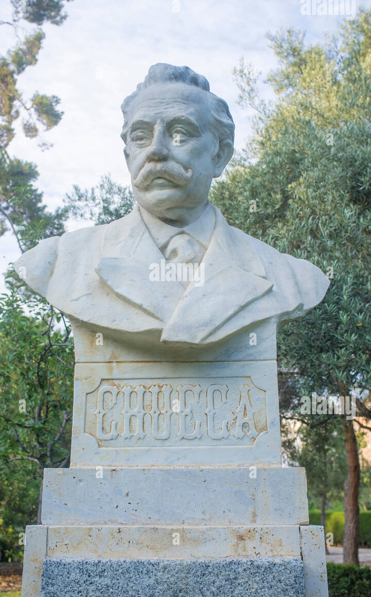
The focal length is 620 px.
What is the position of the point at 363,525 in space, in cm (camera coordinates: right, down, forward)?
(755, 964, 2633)

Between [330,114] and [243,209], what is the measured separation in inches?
98.6

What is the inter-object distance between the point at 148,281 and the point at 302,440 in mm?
9835

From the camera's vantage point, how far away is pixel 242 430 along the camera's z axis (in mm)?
3242

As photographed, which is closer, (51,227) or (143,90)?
(143,90)

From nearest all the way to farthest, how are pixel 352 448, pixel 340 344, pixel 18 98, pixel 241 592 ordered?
pixel 241 592 → pixel 340 344 → pixel 352 448 → pixel 18 98

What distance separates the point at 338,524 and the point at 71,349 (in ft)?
79.5

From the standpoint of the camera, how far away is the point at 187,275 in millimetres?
3461

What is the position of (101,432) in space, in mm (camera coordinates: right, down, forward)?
(-444, 710, 3262)

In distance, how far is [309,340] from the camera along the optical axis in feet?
22.2

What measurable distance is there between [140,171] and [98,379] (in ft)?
3.96

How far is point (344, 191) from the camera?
750 cm

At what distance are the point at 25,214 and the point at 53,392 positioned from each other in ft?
20.3

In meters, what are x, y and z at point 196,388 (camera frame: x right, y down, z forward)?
(0.06, 0.48, 3.31)

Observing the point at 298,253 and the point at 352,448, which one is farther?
the point at 352,448

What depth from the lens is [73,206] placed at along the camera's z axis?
1119 cm

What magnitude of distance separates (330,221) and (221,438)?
4.75 meters

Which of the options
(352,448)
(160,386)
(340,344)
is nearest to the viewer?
(160,386)

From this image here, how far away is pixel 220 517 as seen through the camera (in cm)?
304

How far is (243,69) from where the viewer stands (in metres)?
11.5

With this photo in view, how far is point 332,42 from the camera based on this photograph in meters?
11.3

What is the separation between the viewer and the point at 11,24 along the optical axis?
14.0 meters

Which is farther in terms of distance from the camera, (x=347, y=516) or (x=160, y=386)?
(x=347, y=516)
